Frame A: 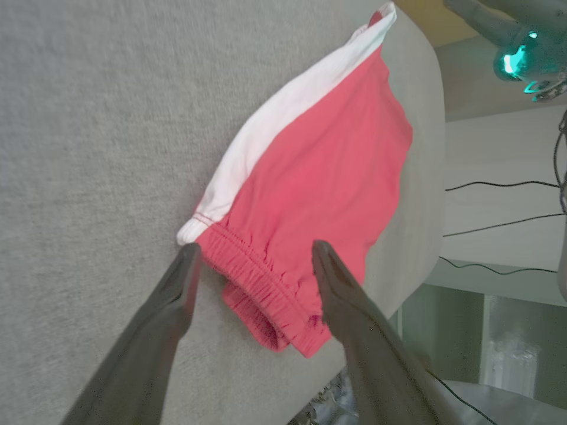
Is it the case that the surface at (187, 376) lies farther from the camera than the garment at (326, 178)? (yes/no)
No

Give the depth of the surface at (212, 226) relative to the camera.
About 145 mm

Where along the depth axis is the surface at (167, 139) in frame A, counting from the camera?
About 150 mm

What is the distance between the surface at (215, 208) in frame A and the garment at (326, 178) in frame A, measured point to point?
About 105 mm

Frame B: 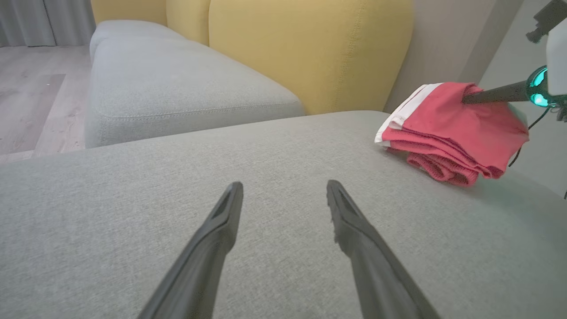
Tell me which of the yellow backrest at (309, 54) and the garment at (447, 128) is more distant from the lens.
The yellow backrest

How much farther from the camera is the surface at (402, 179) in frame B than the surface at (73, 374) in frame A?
167 mm

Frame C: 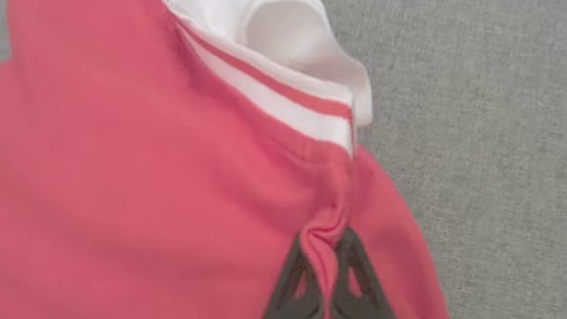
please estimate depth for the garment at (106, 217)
About 130 mm

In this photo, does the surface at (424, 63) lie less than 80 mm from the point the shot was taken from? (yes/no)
No

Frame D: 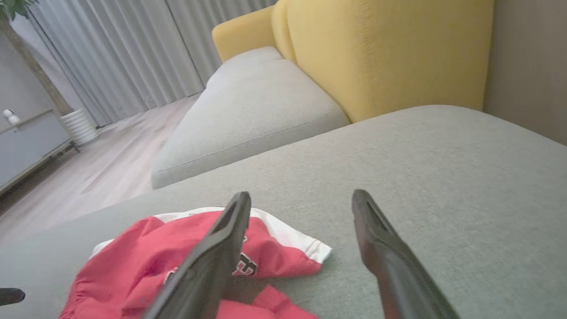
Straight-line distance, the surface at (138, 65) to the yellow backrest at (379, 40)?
About 3795 mm

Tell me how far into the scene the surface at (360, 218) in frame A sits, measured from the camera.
About 268 mm

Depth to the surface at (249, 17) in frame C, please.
About 146 mm

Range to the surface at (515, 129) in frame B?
About 279 mm

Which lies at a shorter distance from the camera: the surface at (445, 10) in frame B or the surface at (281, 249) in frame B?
The surface at (281, 249) in frame B

